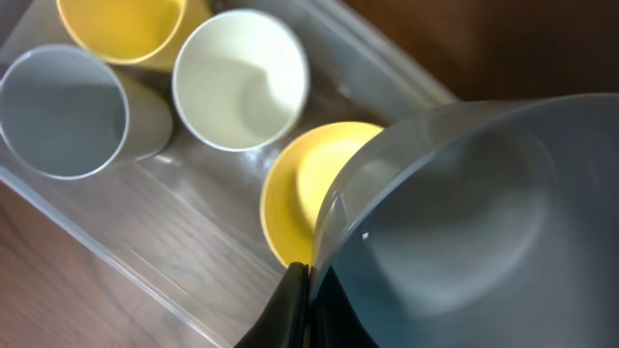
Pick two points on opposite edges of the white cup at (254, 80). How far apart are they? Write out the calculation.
Actual span ≈ 7.4 cm
Edge pixels: (172, 80), (308, 80)
Span in the image = 308 − 172 = 136 px
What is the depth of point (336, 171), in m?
0.257
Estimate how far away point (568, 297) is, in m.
0.122
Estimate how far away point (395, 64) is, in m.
0.255
